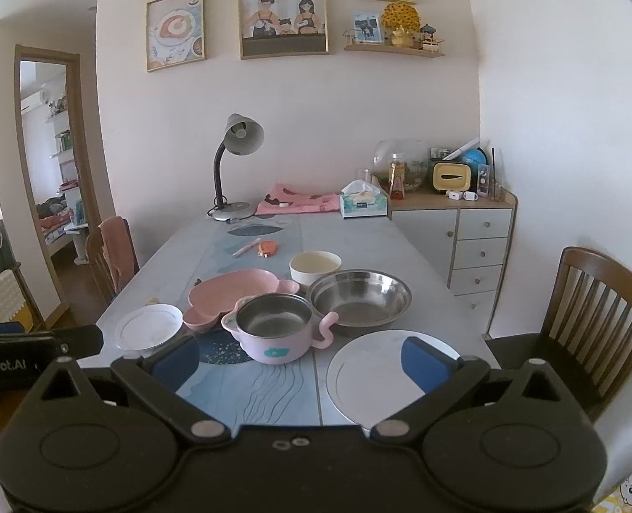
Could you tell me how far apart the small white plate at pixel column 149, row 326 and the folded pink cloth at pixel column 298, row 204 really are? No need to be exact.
About 85 centimetres.
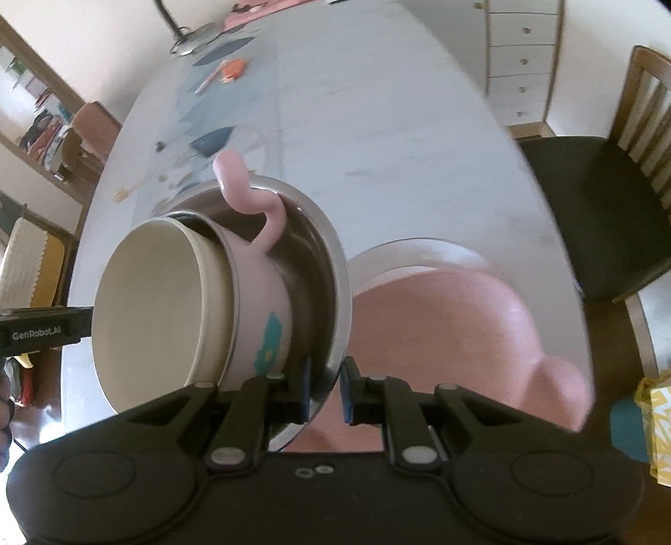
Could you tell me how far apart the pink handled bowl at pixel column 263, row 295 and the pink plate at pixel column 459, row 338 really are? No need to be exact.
About 18 centimetres.
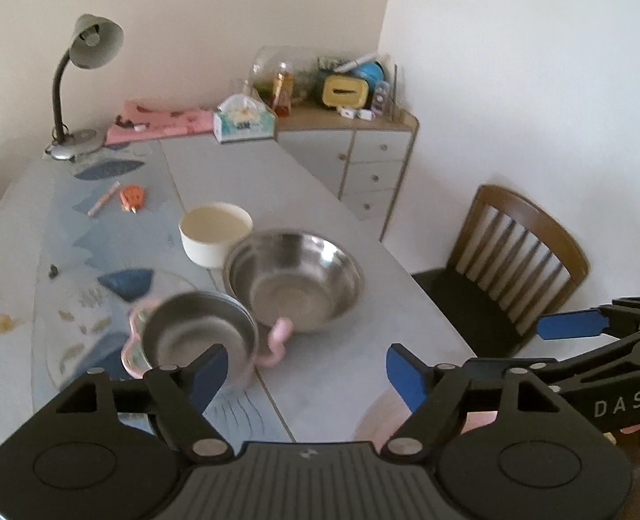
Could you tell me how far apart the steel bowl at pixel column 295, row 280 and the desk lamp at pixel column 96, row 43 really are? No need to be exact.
About 75 centimetres.
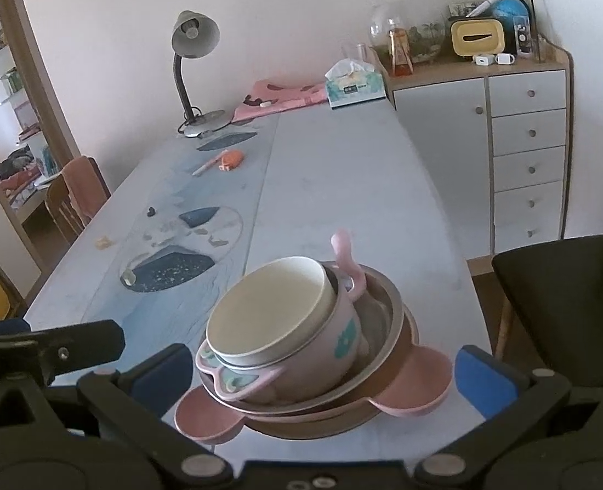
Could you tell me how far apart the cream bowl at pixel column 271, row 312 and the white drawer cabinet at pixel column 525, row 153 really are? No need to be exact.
About 119 centimetres.
